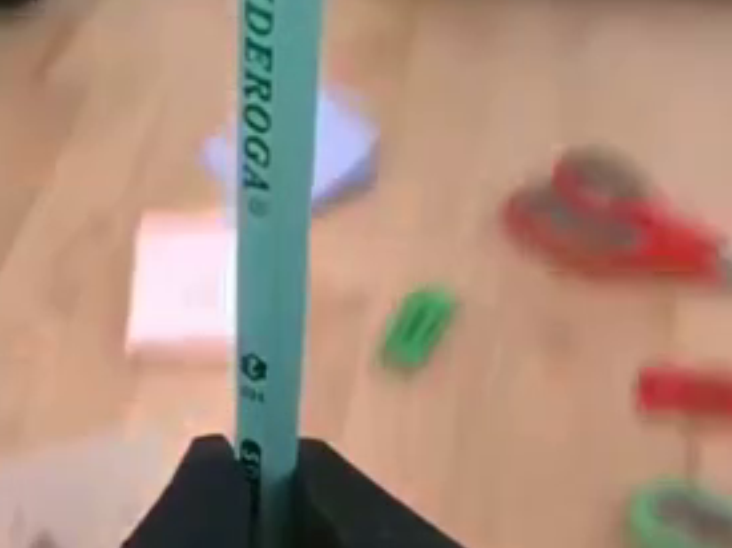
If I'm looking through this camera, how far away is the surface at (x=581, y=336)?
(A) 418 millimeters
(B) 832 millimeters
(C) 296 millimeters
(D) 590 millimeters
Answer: (A) 418 millimeters
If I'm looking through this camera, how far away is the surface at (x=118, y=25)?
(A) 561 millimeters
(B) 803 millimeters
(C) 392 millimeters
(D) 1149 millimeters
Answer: (A) 561 millimeters
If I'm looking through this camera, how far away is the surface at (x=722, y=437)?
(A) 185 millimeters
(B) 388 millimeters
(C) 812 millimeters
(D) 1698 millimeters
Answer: (B) 388 millimeters
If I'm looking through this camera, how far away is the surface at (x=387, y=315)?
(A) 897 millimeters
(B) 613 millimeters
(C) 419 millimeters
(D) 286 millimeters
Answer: (C) 419 millimeters
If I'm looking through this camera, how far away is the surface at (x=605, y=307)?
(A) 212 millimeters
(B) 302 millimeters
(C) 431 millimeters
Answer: (C) 431 millimeters
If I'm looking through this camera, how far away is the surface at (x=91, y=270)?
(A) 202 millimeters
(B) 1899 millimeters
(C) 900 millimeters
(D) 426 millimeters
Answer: (D) 426 millimeters
